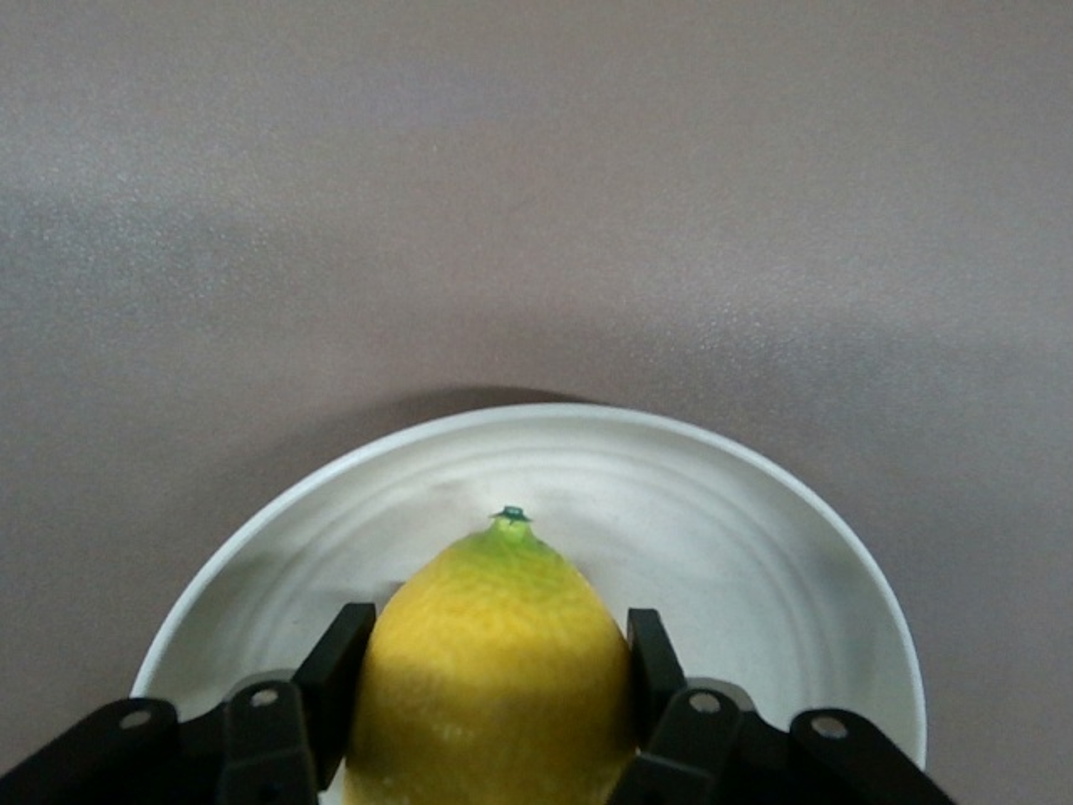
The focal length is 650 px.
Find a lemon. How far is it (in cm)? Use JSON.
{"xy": [493, 686], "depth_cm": 11.7}
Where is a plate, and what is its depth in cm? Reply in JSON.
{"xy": [679, 520], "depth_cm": 16.4}
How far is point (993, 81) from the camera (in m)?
0.167
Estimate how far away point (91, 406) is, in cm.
15.5
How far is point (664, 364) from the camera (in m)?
0.169
